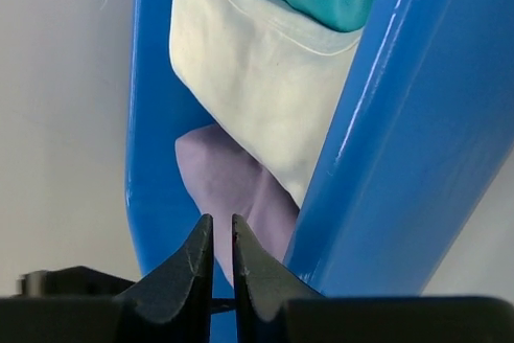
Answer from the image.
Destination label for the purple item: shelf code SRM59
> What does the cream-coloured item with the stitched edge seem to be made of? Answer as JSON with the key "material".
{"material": "fabric"}
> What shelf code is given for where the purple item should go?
SRM59
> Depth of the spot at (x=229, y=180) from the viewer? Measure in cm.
roughly 33.4cm
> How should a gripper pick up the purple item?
Pinch a fold and lift gently
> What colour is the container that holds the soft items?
Blue
